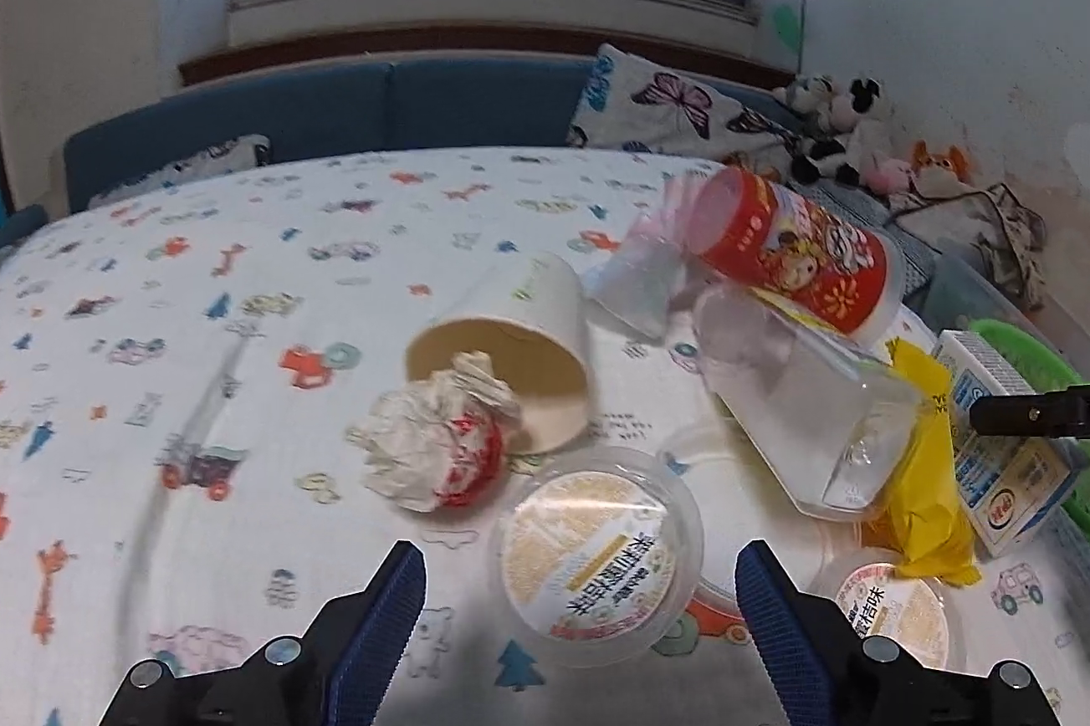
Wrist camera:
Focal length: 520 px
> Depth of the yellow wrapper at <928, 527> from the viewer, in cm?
14.6
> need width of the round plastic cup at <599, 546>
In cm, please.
6.6
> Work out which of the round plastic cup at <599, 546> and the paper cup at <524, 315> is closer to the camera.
round plastic cup
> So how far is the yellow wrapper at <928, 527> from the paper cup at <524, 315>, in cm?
16.6
